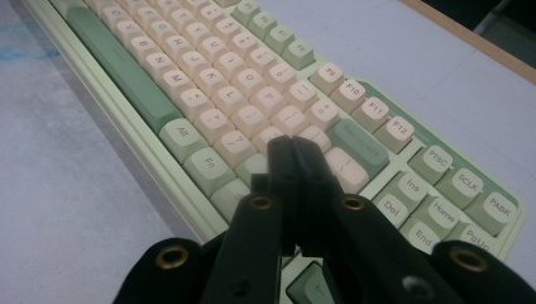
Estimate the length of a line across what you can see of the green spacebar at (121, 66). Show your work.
True span ≈ 1.7 cm
Opposite edges: (110, 75), (132, 58)
Span in pixels = √((132 - 110)² + (75 - 58)²) = 28 px
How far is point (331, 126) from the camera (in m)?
0.165
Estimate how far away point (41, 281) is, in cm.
12.0
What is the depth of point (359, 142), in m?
0.157
